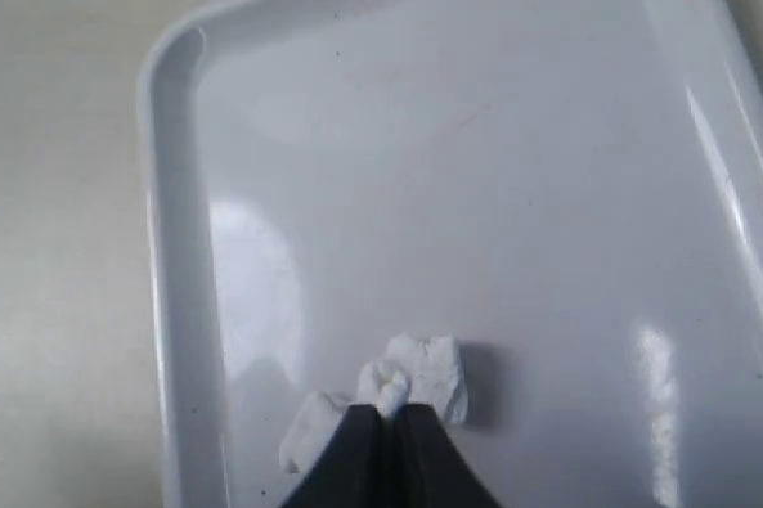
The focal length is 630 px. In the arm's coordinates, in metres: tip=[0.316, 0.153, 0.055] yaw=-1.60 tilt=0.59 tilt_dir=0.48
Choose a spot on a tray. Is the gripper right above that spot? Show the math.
Tray: at (551, 183)
Where the gripper would land: (459, 425)
Offset right in the picture ≈ 0.028 m
Offset up in the picture ≈ 0.075 m
Picture right, in the arm's axes = (cos(yaw), sin(yaw)) = (cos(-1.60), sin(-1.60)) = (-0.029, -1.000)
Picture up, in the arm's axes = (-sin(yaw), cos(yaw)) = (1.000, -0.029)
Move = offset right × picture right + offset up × picture up = 0.028 × (-0.029, -1.000) + 0.075 × (1.000, -0.029) = (0.074, -0.030) m
Goal = tip + move = (0.316, 0.153) + (0.074, -0.030) = (0.390, 0.123) m
Distance to move = √(0.074² + (-0.030)²) = 0.080 m
Lined up (within 0.02 m)? 0.080 ≥ 0.02, so no
